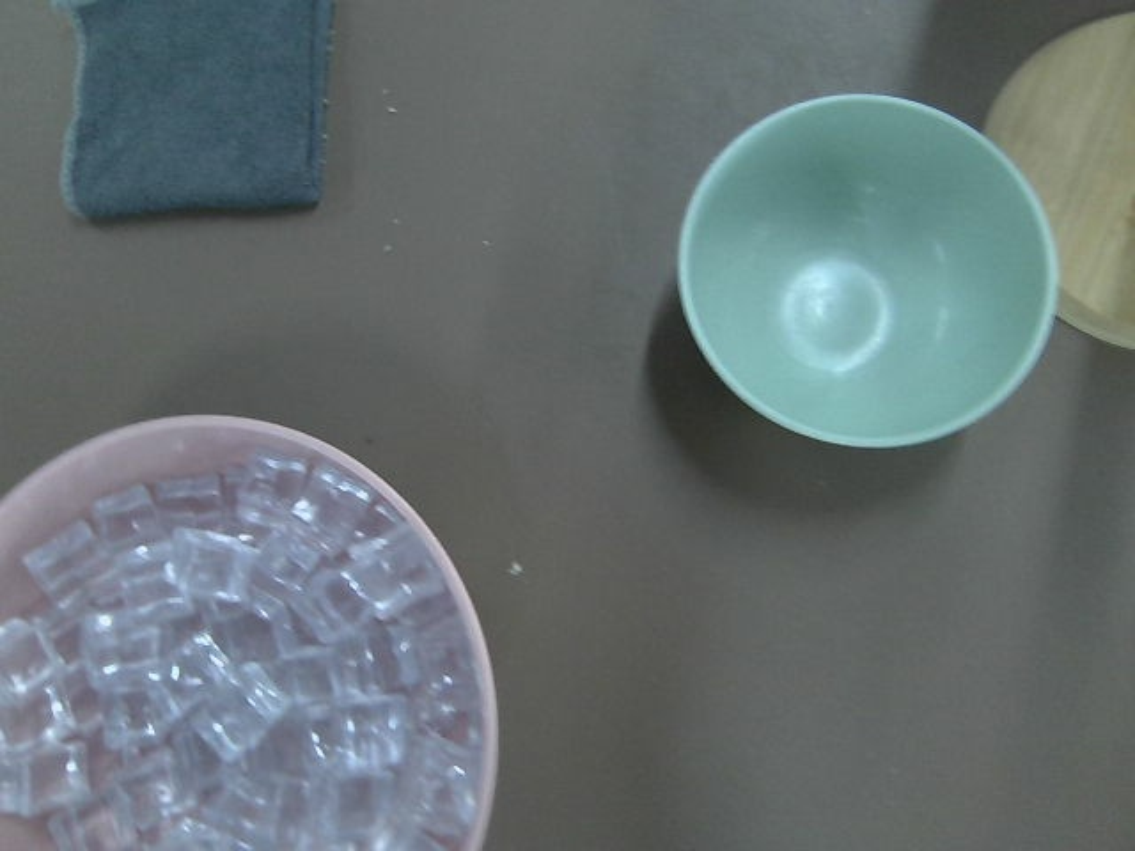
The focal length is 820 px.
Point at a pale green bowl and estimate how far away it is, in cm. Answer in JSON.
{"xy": [869, 273], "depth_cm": 35.3}
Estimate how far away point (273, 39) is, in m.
0.393
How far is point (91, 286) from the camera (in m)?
0.392
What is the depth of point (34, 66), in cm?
41.4
